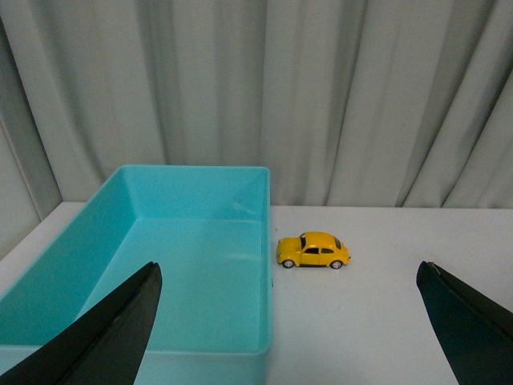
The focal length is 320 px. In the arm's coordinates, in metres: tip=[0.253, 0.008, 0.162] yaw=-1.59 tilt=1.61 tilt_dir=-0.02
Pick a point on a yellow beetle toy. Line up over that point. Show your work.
Yellow beetle toy: at (314, 251)
Spot straight below the gripper: below the picture
Error right in the picture ≈ 0.079 m
Error up in the picture ≈ 0.286 m
Picture right, in the arm's axes = (cos(yaw), sin(yaw)) = (cos(-1.59), sin(-1.59)) = (-0.019, -1.000)
Picture up, in the arm's axes = (-sin(yaw), cos(yaw)) = (1.000, -0.019)
Move = error right * picture right + error up * picture up = 0.079 * (-0.019, -1.000) + 0.286 * (1.000, -0.019) = (0.284, -0.084) m
New position = tip + move = (0.253, 0.008) + (0.284, -0.084) = (0.537, -0.076) m
Length of the move = sqrt(0.284^2 + (-0.084)^2) = 0.296 m
Lined up before moving (within 0.02 m)? 0.296 >= 0.02, so no
